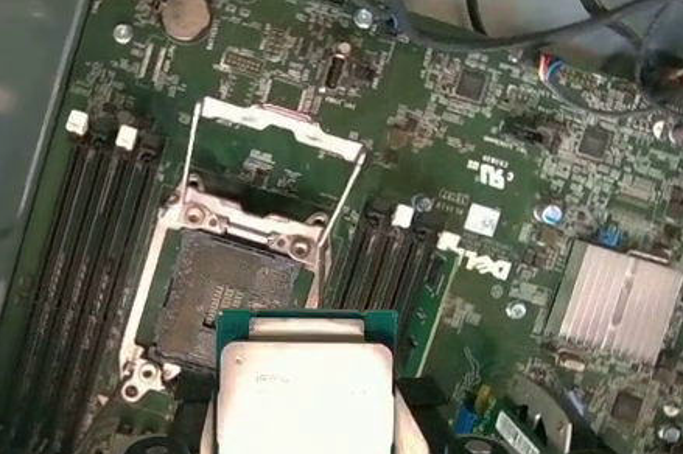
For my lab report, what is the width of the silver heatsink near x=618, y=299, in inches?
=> Close to 2 in.
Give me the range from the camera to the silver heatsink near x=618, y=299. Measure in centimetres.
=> Roughly 26 cm.
